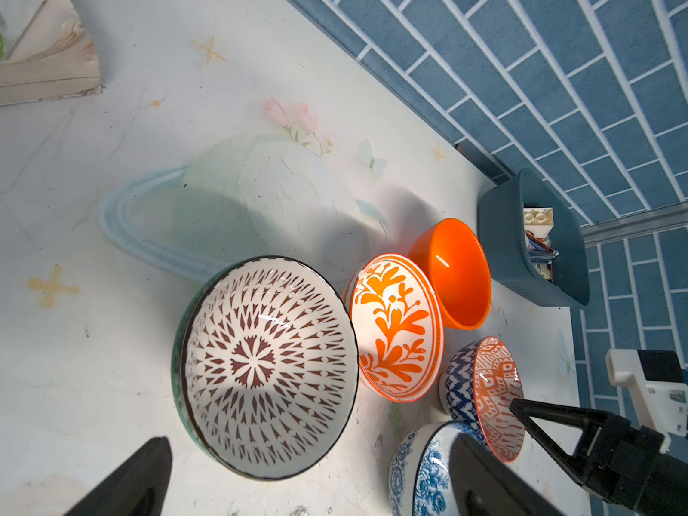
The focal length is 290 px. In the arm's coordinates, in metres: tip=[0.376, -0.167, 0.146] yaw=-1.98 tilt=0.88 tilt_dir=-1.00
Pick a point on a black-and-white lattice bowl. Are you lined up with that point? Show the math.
Black-and-white lattice bowl: at (269, 366)
Where the gripper would land if it went straight down: (217, 397)
Error right in the image ≈ 0.040 m
Error up in the image ≈ 0.014 m
Image right, in the arm's axes = (cos(yaw), sin(yaw)) = (cos(-1.98), sin(-1.98)) = (-0.398, -0.917)
Image up, in the arm's axes = (-sin(yaw), cos(yaw)) = (0.917, -0.398)
Move = error right × image right + error up × image up = 0.040 × (-0.398, -0.917) + 0.014 × (0.917, -0.398) = (-0.003, -0.042) m
New position = tip + move = (0.376, -0.167) + (-0.003, -0.042) = (0.373, -0.209) m
Distance to move = √((-0.003)² + (-0.042)²) = 0.042 m
Lined up (within 0.02 m)? 0.042 ≥ 0.02, so no
